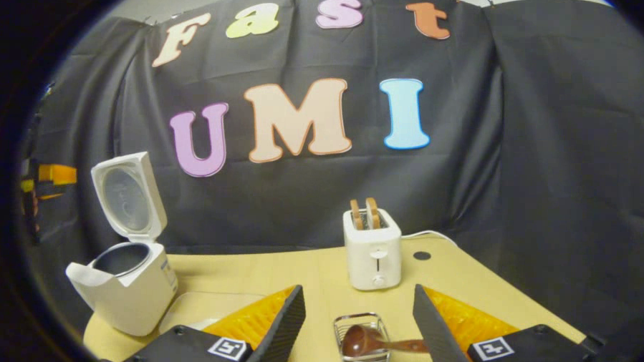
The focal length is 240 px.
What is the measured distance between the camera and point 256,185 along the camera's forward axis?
736 mm

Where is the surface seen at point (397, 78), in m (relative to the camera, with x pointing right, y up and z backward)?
(0.237, 0.405, -0.681)

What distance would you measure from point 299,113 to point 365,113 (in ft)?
0.695

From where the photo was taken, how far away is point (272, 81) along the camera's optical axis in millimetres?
683

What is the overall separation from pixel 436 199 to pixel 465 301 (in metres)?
0.456

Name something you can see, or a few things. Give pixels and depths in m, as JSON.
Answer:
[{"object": "toaster", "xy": [372, 249], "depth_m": 0.428}]

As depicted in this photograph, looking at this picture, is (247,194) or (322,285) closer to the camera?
(322,285)

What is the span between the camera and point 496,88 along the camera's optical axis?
63.7 centimetres

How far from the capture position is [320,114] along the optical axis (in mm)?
702

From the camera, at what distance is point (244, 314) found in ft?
0.311

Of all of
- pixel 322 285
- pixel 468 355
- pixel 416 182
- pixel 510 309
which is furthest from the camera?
pixel 416 182

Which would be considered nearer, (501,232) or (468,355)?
(468,355)

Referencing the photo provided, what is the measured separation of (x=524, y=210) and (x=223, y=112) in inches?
44.88

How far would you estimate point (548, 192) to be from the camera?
48.7 centimetres

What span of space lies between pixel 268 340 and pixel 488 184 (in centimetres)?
93.3

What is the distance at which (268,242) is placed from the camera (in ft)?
2.508

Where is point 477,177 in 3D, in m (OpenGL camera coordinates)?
(0.572, 0.027, -0.711)

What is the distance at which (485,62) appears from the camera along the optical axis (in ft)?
1.989
